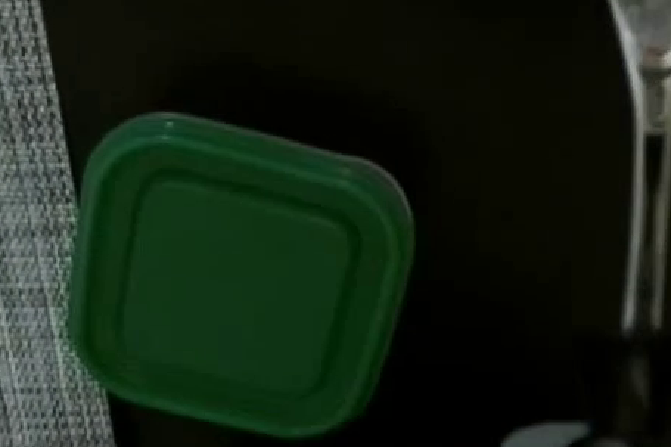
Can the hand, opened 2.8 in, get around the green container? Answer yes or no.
no

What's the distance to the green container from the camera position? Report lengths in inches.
11.5 in

